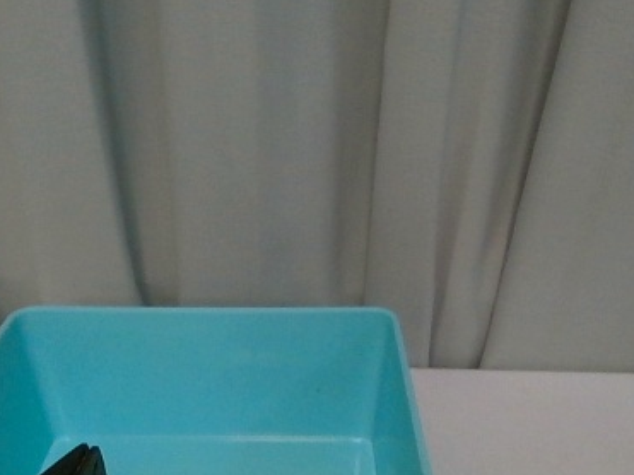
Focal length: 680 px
Question: What's the distance to the surface at column 598, row 267 from the camera position?
Answer: 0.479 meters

Question: Report the point-to-point distance between the surface at column 347, row 224 and the surface at column 506, row 241.
Answer: 0.113 meters

Question: i need the depth for the surface at column 506, row 241
Answer: 0.485 meters

